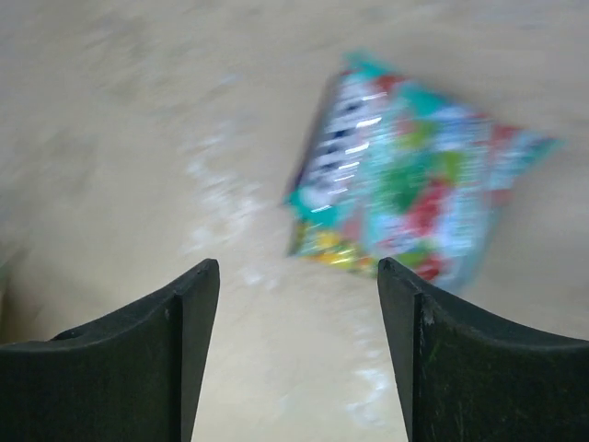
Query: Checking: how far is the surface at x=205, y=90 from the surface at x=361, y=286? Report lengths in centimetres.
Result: Roughly 26.6 centimeters
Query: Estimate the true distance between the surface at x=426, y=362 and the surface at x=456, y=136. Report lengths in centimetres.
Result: Roughly 17.8 centimeters
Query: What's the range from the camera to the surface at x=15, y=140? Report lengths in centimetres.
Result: Roughly 47.1 centimeters
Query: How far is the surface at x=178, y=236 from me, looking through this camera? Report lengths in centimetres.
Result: Roughly 40.3 centimeters
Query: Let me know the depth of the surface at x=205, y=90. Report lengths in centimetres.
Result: Roughly 39.4 centimeters
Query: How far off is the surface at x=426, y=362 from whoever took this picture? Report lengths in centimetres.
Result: Roughly 9.3 centimeters
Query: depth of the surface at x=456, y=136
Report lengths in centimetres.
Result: Roughly 23.0 centimeters
